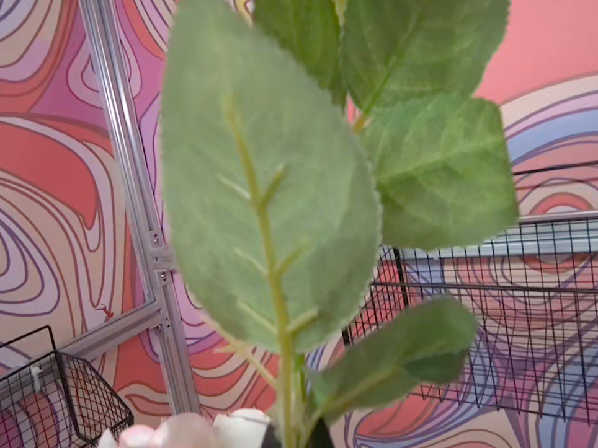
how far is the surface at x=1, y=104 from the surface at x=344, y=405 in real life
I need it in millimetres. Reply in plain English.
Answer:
Around 644 mm.
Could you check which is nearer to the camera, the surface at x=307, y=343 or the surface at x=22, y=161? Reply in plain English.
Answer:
It looks like the surface at x=307, y=343 is nearer.
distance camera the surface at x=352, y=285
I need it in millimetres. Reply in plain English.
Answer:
It's 78 mm away.
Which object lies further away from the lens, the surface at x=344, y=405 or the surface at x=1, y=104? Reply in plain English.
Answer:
The surface at x=1, y=104 is more distant.
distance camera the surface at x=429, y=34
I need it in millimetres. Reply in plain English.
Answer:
About 85 mm.
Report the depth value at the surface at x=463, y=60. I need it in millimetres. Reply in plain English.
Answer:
The surface at x=463, y=60 sits about 86 mm away.
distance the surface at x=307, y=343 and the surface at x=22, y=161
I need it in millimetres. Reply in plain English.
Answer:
About 624 mm.
